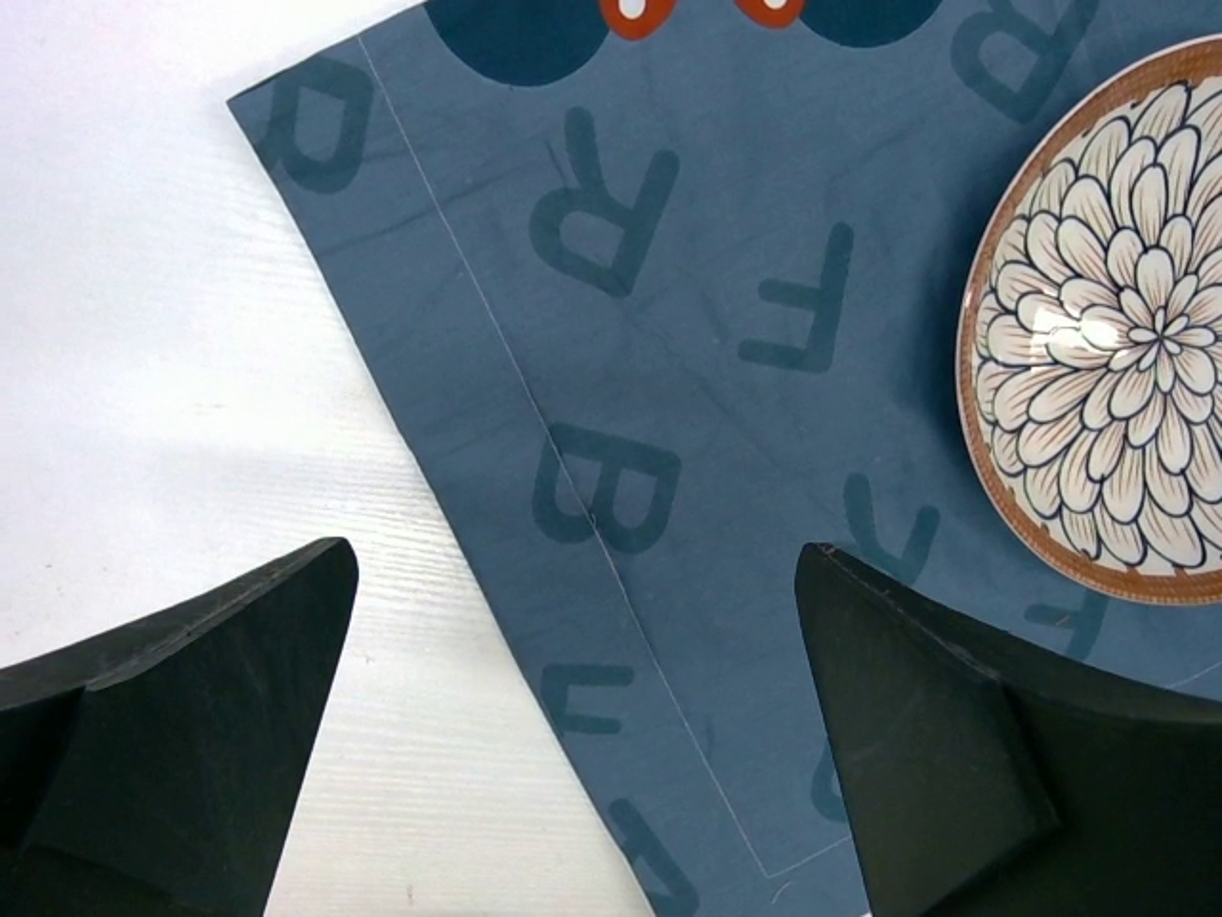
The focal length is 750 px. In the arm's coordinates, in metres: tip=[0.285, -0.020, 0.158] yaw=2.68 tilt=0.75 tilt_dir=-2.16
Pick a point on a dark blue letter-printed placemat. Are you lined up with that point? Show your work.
Dark blue letter-printed placemat: at (646, 277)
Going straight down, the gripper lands at: (545, 464)
Offset right in the picture ≈ 0.039 m
Offset up in the picture ≈ 0.071 m
Picture right, in the arm's axes = (cos(yaw), sin(yaw)) = (cos(2.68), sin(2.68)) = (-0.895, 0.445)
Picture up, in the arm's axes = (-sin(yaw), cos(yaw)) = (-0.445, -0.895)
Move = offset right × picture right + offset up × picture up = 0.039 × (-0.895, 0.445) + 0.071 × (-0.445, -0.895) = (-0.067, -0.046) m
Goal = tip + move = (0.285, -0.020) + (-0.067, -0.046) = (0.218, -0.066) m
Length of the move = √((-0.067)² + (-0.046)²) = 0.081 m
Lined up (within 0.02 m)? 0.081 ≥ 0.02, so no
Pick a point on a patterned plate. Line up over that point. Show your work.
Patterned plate: at (1093, 304)
Going straight down, the gripper lands at: (545, 464)
Offset right in the picture ≈ 0.215 m
Offset up in the picture ≈ 0.062 m
Picture right, in the arm's axes = (cos(yaw), sin(yaw)) = (cos(2.68), sin(2.68)) = (-0.895, 0.445)
Picture up, in the arm's axes = (-sin(yaw), cos(yaw)) = (-0.445, -0.895)
Move = offset right × picture right + offset up × picture up = 0.215 × (-0.895, 0.445) + 0.062 × (-0.445, -0.895) = (-0.220, 0.040) m
Goal = tip + move = (0.285, -0.020) + (-0.220, 0.040) = (0.065, 0.020) m
Length of the move = √((-0.220)² + 0.040²) = 0.224 m
Lined up already (within 0.02 m)? 0.224 ≥ 0.02, so no
